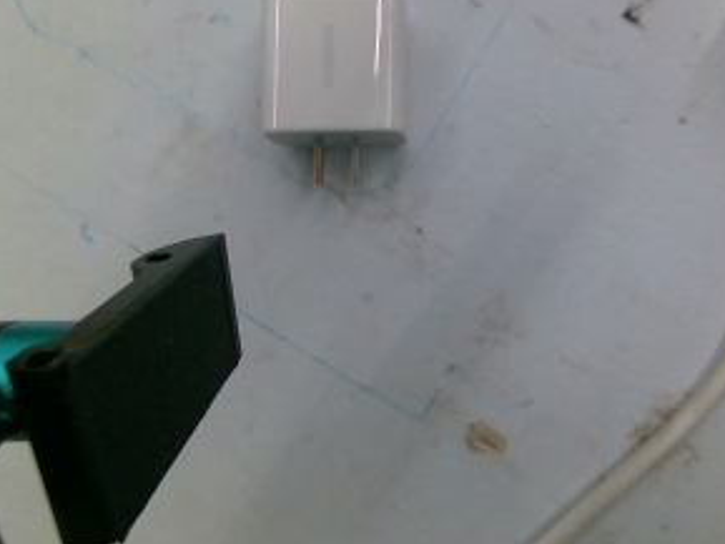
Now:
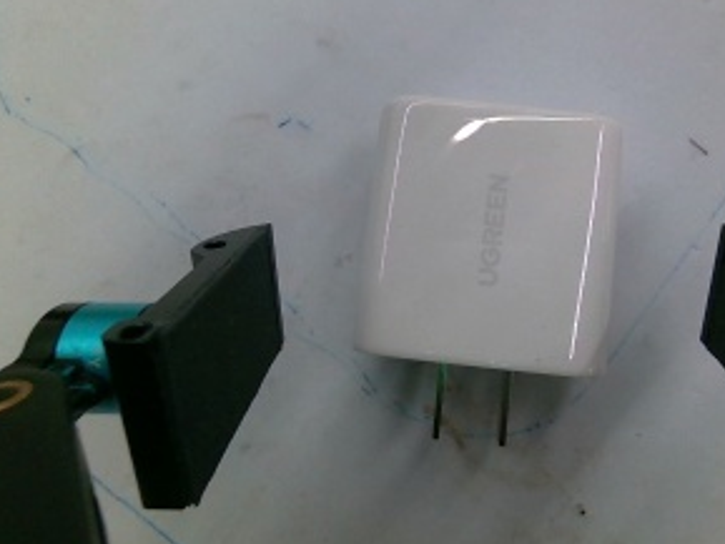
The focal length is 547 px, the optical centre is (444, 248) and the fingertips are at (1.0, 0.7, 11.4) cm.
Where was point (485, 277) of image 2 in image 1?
[327, 82]
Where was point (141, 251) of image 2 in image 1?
[136, 110]
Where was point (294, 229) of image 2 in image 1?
[229, 85]
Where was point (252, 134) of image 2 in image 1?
[193, 28]
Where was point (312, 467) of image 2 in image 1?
[258, 224]
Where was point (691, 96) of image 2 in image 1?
out of view
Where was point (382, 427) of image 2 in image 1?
[296, 196]
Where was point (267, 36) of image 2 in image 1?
out of view
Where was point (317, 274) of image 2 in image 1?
[245, 111]
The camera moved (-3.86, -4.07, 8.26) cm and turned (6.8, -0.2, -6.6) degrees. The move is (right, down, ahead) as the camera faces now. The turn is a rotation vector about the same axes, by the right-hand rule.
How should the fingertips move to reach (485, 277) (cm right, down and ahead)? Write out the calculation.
In image 1: (327, 82)
Lens distortion: small
Without the rotation = (327, 82) rotated by (-6.8, 0.2, 6.6) degrees = (348, 139)
Shift in y = 139 − 277 = -138 px
Pixels from centre = 139 − 248 = -109 px
Depth = (focal length × move down − pixels from centre × move ahead) / shift = (547 × (-4.07) − (-109) × 8.26) / (-138) = (-2226.29 − (-900.34)) / (-138) = -1325.95 / (-138) = 9.6 cm
Right of the camera = (x − centre x) × depth / focal length = (485 − 444) × 9.6 / 547 = 0.7 cm
Down from the camera = (y − centre y) × depth / focal length = (277 − 248) × 9.6 / 547 = 0.5 cm
Offset = (right, down, depth) − fingertips = (0.7, 0.5, 9.6) − (1.0, 0.7, 11.4) = (-0.3, -0.2, -1.8) cm
Between the fingers? yes
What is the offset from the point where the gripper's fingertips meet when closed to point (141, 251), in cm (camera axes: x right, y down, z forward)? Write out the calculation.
In image 1: (136, 110)
Lens distortion: small
Without the rotation = (136, 110) rotated by (-6.8, 0.2, 6.6) degrees = (160, 144)
Shift in y = 144 − 251 = -107 px
Pixels from centre = 144 − 248 = -104 px
Depth = (focal length × move down − pixels from centre × move ahead) / shift = (547 × (-4.07) − (-104) × 8.26) / (-107) = (-2226.29 − (-859.04)) / (-107) = -1367.25 / (-107) = 12.8 cm
Right of the camera = (x − centre x) × depth / focal length = (141 − 444) × 12.8 / 547 = -7.1 cm
Down from the camera = (y − centre y) × depth / focal length = (251 − 248) × 12.8 / 547 = 0.1 cm
Offset = (right, down, depth) − fingertips = (-7.1, 0.1, 12.8) − (1.0, 0.7, 11.4) = (-8.1, -0.6, 1.4) cm
Between the fingers? no
